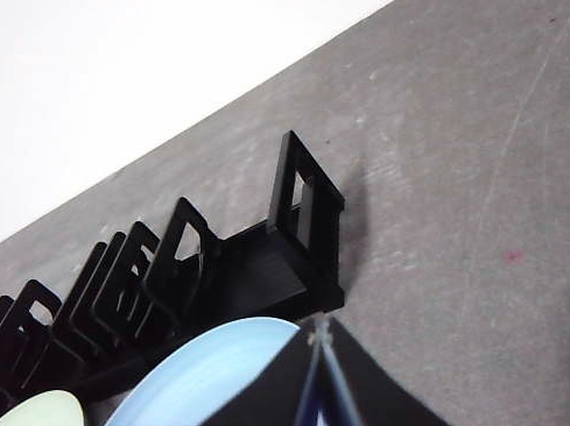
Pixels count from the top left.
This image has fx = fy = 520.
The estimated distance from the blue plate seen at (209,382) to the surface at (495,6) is 45 cm.
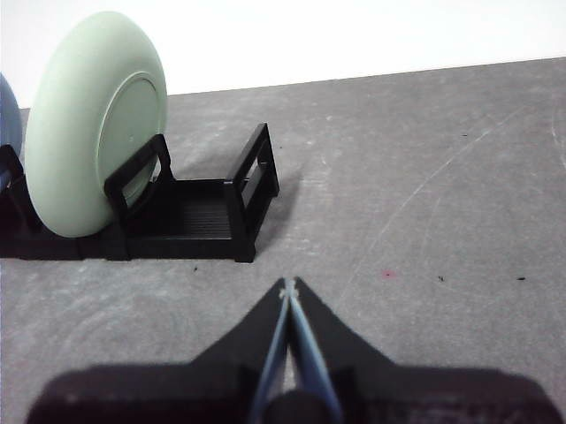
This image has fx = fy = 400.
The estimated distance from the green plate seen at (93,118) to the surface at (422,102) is 46 cm.
